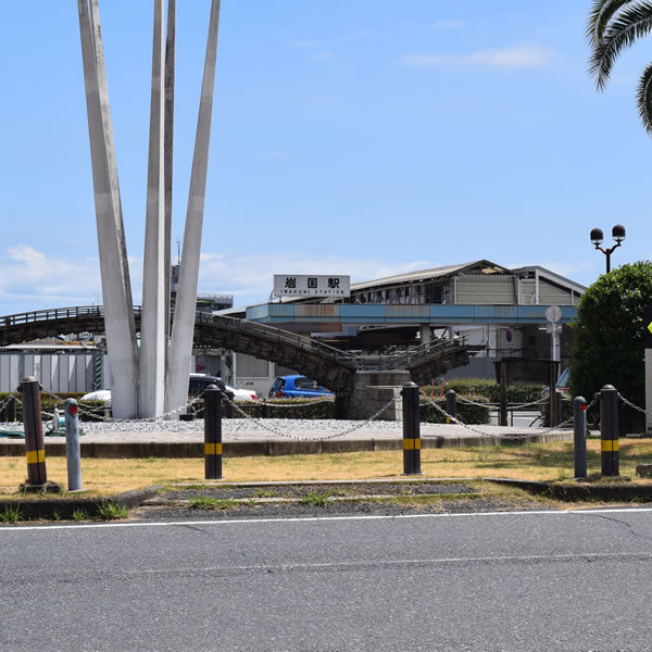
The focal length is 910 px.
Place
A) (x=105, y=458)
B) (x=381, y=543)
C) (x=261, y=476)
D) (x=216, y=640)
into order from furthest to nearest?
1. (x=105, y=458)
2. (x=261, y=476)
3. (x=381, y=543)
4. (x=216, y=640)

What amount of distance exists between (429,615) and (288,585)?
3.59ft

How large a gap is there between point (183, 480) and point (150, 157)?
1310 centimetres

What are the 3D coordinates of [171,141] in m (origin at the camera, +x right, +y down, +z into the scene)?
(-4.00, -4.76, 23.55)

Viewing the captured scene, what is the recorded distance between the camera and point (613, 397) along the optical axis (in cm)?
1077

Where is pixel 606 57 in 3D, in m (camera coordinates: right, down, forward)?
(6.31, -6.04, 20.47)

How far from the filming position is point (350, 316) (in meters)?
64.8

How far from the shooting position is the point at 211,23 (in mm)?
23281

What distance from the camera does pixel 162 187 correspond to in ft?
73.0

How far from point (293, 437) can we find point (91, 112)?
11.1m

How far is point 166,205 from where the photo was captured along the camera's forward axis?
2327 cm

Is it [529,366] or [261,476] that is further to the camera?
[529,366]

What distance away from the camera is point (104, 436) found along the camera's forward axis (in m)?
16.2

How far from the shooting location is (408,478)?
1059 centimetres

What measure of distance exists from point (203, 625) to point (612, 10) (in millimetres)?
18695

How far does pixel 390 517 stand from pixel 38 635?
4.33 metres

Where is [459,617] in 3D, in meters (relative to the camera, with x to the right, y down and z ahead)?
(0.74, 1.62, 5.06)

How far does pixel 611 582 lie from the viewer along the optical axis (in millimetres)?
5879

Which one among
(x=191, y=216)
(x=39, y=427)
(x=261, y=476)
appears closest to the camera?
(x=39, y=427)

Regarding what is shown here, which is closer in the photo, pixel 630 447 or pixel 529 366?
pixel 630 447

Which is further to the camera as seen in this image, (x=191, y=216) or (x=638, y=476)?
(x=191, y=216)

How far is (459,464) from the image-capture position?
12781 millimetres

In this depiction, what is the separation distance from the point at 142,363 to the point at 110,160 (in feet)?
16.3
